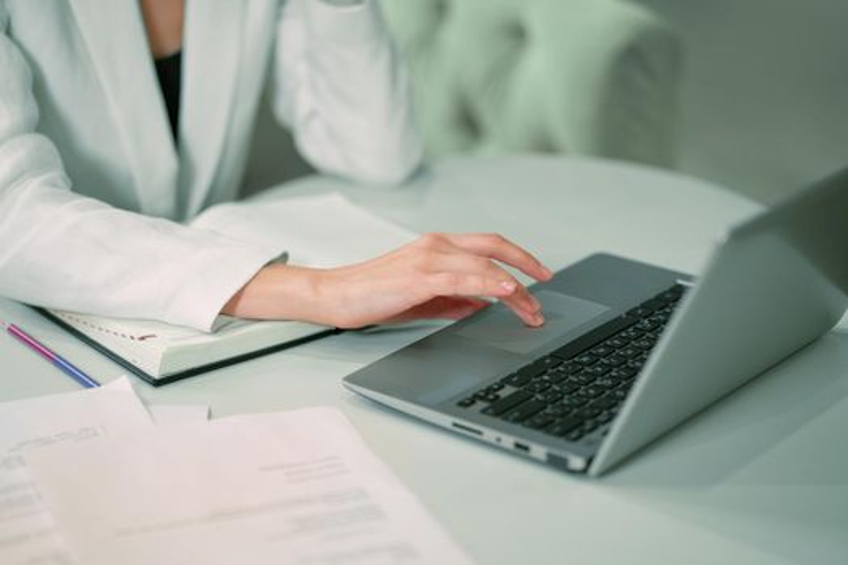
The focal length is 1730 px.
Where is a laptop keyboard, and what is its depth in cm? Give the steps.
Pixel: (580, 375)
Endpoints: (506, 420), (685, 288)
Apparent size = sqrt((685 - 506)^2 + (420 - 288)^2) = 222 px
Actual size ≈ 14.0 cm
Distance from the camera = focal length * actual size / apparent size = 1730 * 14.0 / 222 = 109.1 cm
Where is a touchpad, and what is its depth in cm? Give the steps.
Pixel: (525, 336)
Endpoints: (457, 333), (608, 307)
Apparent size = sqrt((608 - 457)^2 + (333 - 307)^2) = 153 px
Actual size ≈ 10.5 cm
Distance from the camera = focal length * actual size / apparent size = 1730 * 10.5 / 153 = 118.7 cm
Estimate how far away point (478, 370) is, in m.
1.114
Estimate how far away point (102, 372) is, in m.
1.153
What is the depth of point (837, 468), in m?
1.054
